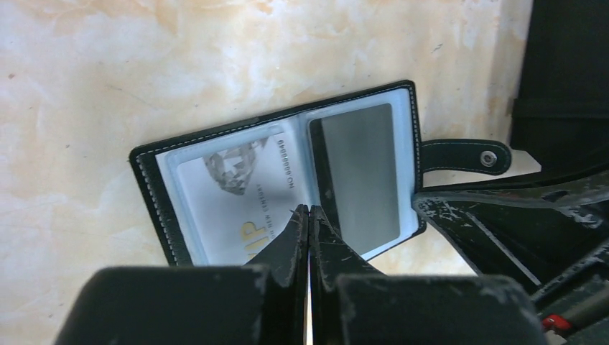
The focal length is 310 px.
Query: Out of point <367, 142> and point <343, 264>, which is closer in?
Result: Depth-wise, of point <367, 142> and point <343, 264>, the nearer is point <343, 264>.
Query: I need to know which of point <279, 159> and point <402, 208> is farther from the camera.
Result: Out of point <279, 159> and point <402, 208>, the one further from the camera is point <402, 208>.
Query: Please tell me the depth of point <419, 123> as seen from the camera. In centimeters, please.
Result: The distance from the camera to point <419, 123> is 19.5 centimeters.
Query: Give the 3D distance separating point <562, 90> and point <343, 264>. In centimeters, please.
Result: The distance from point <562, 90> to point <343, 264> is 23.0 centimeters.
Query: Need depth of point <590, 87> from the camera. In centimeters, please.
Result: Point <590, 87> lies at roughly 19.9 centimeters from the camera.
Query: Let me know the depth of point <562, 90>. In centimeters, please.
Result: The distance between the lens and point <562, 90> is 21.5 centimeters.
